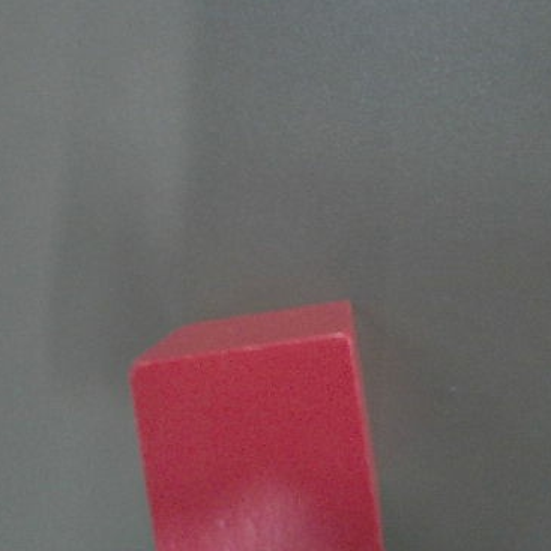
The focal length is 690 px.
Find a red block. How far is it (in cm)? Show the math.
Pixel: (249, 403)
Edges: (144, 465), (369, 432)
Size in the image = √((369 - 144)² + (465 - 432)²) = 227 px
Real size ≈ 4.9 cm
Distance from the camera = focal length × real size / size in the image = 690 × 4.9 / 227 = 14.9 cm
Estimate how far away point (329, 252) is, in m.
0.20
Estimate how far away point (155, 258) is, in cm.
20.1
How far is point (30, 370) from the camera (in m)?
0.20
